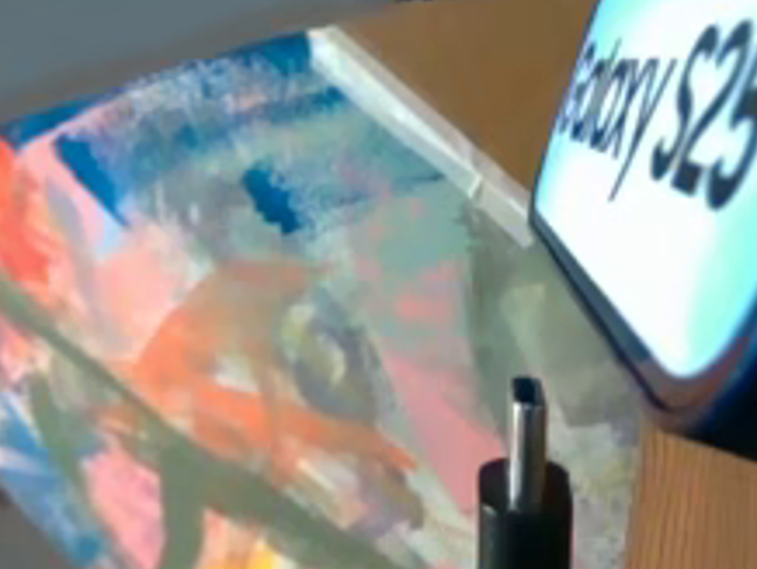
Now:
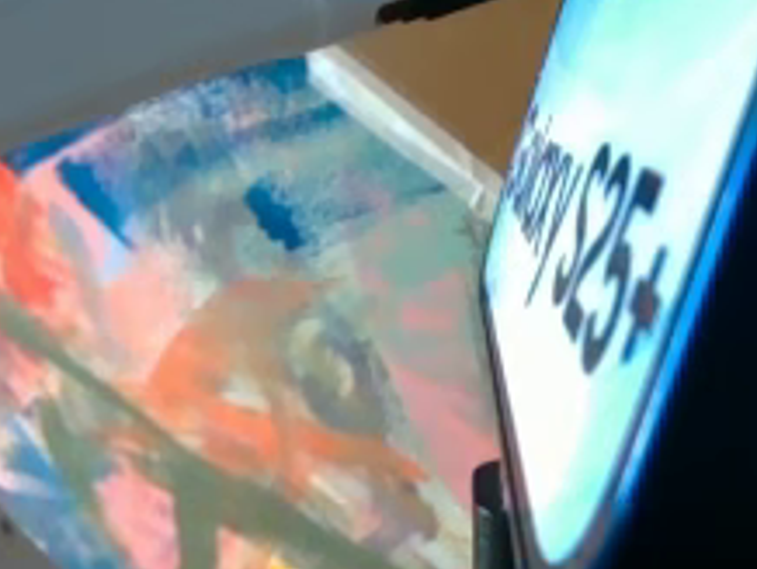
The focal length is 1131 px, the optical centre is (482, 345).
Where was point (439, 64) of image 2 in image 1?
[443, 51]
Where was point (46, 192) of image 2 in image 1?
[43, 168]
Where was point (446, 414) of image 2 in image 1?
[436, 403]
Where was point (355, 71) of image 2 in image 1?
[358, 55]
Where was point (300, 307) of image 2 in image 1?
[294, 291]
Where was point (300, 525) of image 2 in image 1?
[287, 510]
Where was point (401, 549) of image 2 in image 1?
[387, 537]
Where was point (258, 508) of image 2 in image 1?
[245, 491]
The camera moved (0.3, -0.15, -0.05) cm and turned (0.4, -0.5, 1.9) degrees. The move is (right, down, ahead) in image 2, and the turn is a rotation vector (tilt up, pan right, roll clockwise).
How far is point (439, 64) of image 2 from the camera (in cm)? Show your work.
In image 1: (443, 51)
Lens distortion: small
With the camera's turn undone = (443, 51) rotated by (-0.4, 0.5, -1.9) degrees = (443, 61)
Parallax in x = 443 - 439 = 4 px, too small to triangulate
Depth ≈ 79.6 cm
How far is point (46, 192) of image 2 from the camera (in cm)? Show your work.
In image 1: (43, 168)
Lens distortion: small
With the camera's turn undone = (43, 168) rotated by (-0.4, 0.5, -1.9) degrees = (49, 191)
Parallax in x = 49 - 46 = 3 px, too small to triangulate
Depth ≈ 94.0 cm
